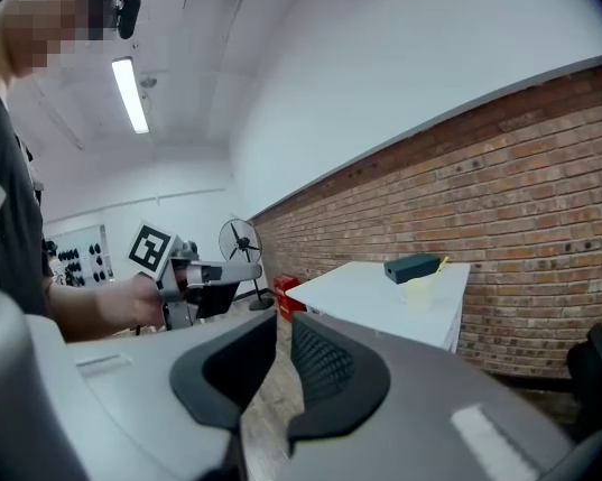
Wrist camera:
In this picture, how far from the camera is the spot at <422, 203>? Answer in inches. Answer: 31.0 in
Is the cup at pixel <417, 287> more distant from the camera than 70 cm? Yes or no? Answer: no
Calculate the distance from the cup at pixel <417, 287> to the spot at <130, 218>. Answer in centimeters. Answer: 356.8 cm
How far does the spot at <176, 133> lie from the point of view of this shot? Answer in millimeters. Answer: 2130 mm
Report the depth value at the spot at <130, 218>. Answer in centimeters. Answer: 199.8 cm
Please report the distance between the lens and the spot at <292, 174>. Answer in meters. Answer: 1.441 m
